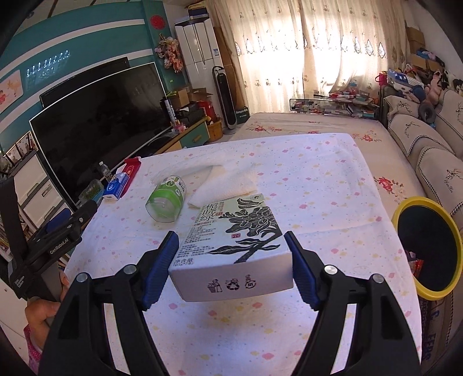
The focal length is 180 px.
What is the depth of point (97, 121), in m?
1.159
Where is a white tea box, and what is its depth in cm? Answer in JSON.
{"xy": [231, 240], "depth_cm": 10.7}
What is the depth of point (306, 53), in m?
1.772
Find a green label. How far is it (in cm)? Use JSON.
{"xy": [166, 199], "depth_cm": 26.4}
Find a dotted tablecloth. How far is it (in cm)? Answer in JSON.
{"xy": [304, 179], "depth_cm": 28.3}
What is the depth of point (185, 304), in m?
0.170
